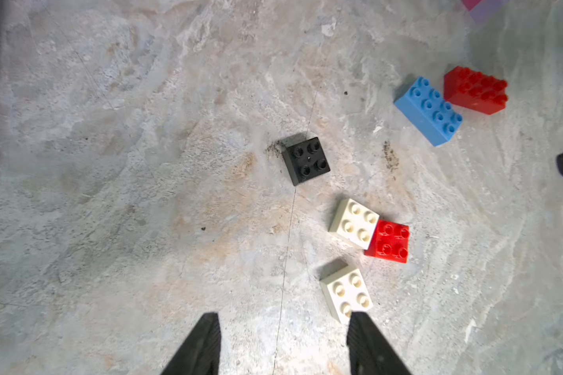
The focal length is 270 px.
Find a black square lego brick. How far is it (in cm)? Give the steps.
Location: (304, 157)
Opposite edges: (287, 168), (324, 154)
Size in the image = sqrt((324 - 287)**2 + (168 - 154)**2) = 40 px
True size ~ 3.5 cm
Distance from the camera = focal length * true size / size in the image = 270 * 3.5 / 40 = 23.6 cm
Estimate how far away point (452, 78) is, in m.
0.297
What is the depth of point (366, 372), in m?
0.077
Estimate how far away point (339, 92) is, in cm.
27.5
